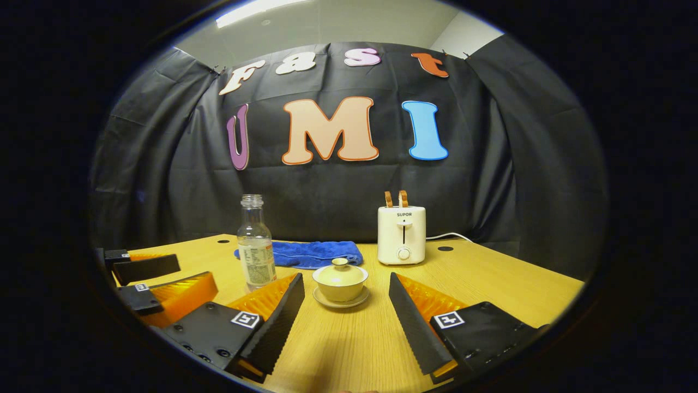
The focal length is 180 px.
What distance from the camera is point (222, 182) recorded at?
67.8 cm

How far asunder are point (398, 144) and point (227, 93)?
3.488 ft

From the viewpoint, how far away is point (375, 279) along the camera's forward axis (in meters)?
0.350

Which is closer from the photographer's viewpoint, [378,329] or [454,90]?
[378,329]

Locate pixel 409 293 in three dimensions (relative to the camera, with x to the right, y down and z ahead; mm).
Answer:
(45, 79, 107)

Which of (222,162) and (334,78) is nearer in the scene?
(334,78)

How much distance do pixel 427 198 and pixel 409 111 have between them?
409 mm

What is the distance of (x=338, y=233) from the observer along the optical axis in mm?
678

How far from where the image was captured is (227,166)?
67.0cm

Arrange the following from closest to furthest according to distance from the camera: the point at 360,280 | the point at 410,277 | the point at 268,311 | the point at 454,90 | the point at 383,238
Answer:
1. the point at 268,311
2. the point at 360,280
3. the point at 410,277
4. the point at 383,238
5. the point at 454,90

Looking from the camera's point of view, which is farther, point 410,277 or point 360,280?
point 410,277

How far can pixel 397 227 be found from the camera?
0.412m

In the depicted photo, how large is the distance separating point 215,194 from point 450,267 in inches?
40.13

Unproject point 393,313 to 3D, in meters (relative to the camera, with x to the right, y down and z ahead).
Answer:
(0.069, 0.197, 0.212)

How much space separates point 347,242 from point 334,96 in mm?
662

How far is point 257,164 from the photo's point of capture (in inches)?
25.65

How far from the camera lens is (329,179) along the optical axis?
25.15 inches

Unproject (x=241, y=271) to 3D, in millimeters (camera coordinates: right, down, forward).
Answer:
(-277, 204, 351)

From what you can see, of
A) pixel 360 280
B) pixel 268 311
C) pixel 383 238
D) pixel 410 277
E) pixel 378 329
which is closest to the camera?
pixel 268 311

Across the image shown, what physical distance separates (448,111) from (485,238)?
2.161 ft

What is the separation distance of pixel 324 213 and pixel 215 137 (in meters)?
0.780

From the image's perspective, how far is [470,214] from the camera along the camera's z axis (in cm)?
59.2

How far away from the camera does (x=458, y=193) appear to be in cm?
58.9
